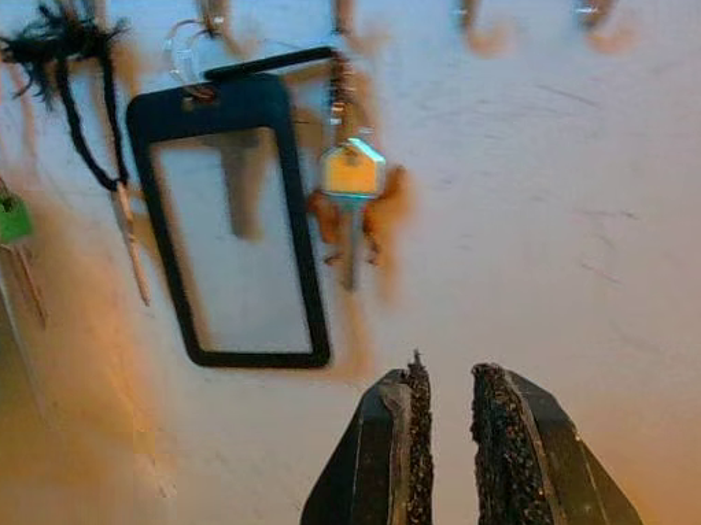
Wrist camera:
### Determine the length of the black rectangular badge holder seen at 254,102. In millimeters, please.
101

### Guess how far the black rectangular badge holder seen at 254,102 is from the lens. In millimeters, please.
185

